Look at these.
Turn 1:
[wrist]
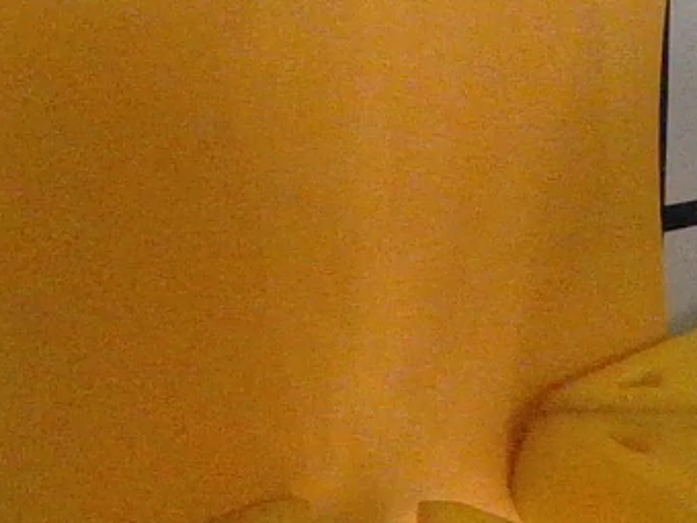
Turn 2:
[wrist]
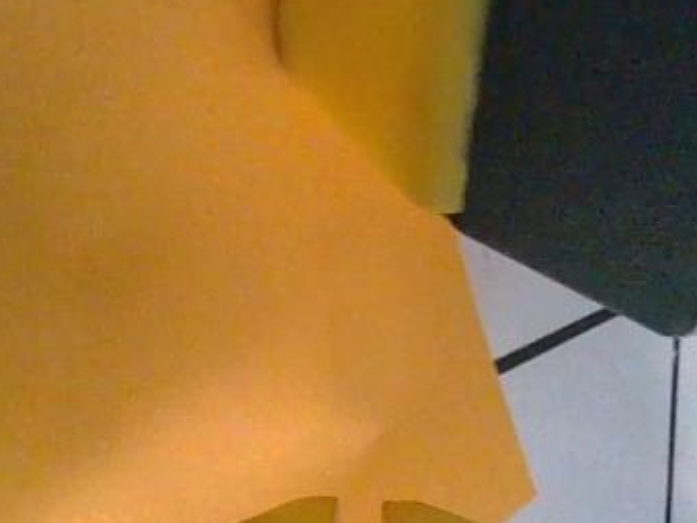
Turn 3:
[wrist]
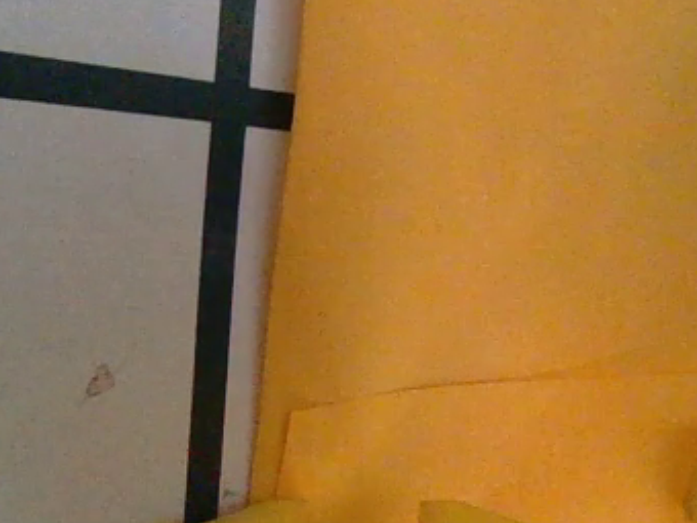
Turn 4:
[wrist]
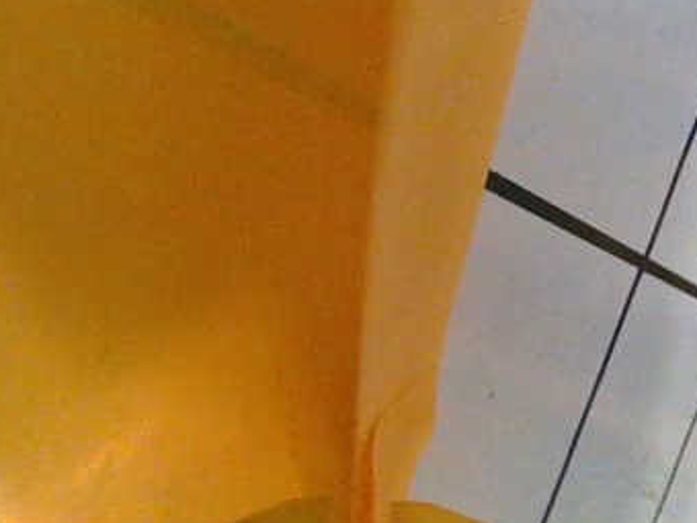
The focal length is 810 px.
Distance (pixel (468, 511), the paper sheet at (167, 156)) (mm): 131
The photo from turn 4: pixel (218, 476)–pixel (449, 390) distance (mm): 64
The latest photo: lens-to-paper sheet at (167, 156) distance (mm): 102
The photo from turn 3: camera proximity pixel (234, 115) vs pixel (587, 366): pixel (234, 115)
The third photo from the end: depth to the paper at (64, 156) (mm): 100
